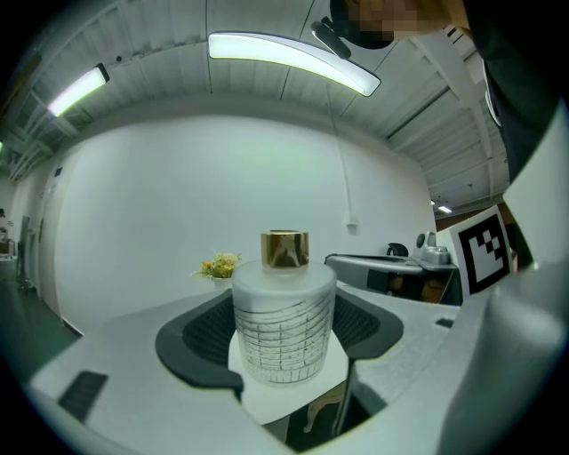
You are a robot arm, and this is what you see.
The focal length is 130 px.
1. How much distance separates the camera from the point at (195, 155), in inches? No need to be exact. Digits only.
30
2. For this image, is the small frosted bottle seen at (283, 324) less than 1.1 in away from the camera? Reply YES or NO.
NO
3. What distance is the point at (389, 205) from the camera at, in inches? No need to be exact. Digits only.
43
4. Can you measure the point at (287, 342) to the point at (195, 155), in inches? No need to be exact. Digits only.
43
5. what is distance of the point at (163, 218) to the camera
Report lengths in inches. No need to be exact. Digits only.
26
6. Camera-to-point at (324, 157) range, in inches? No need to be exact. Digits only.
39
